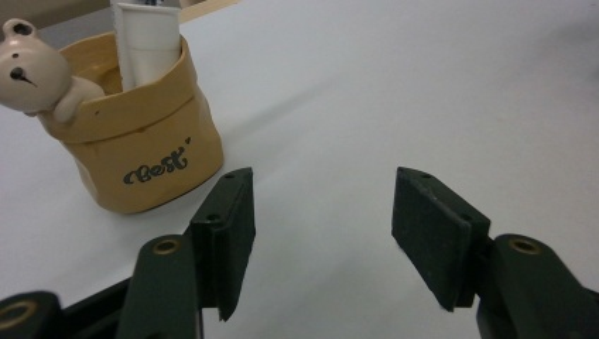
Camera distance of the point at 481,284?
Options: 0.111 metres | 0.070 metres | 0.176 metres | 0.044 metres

0.070 metres

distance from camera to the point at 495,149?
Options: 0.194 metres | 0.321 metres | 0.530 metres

0.194 metres

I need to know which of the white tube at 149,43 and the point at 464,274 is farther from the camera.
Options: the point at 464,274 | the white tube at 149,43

the white tube at 149,43

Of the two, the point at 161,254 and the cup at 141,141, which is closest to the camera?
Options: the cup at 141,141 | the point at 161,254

the point at 161,254

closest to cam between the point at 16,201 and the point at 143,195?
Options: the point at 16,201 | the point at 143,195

the point at 143,195

